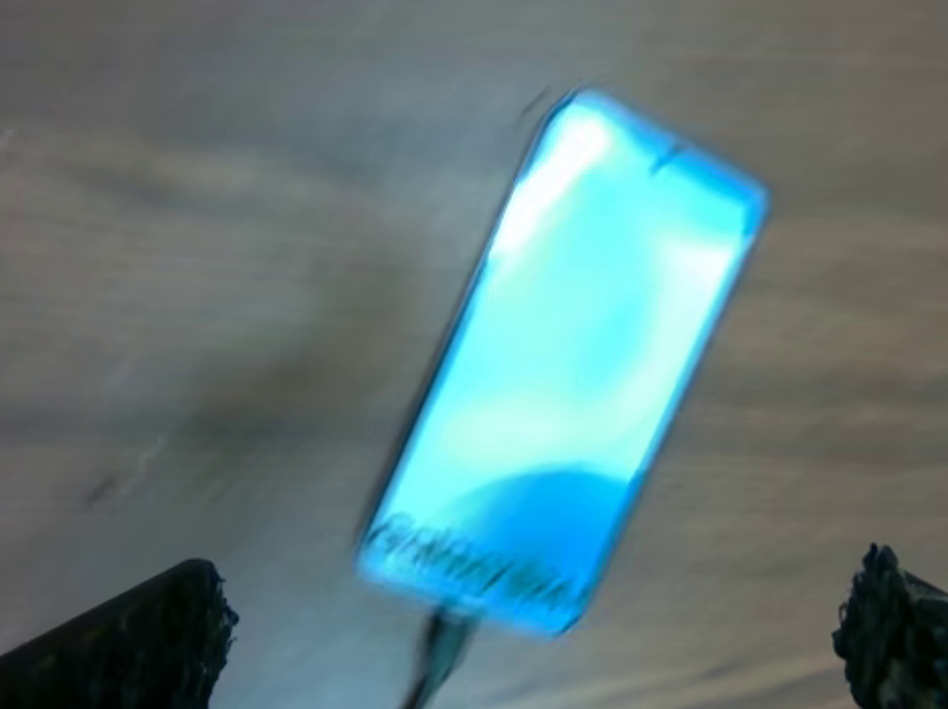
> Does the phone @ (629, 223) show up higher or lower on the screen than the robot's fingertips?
higher
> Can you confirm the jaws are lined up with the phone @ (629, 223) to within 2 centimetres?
nope
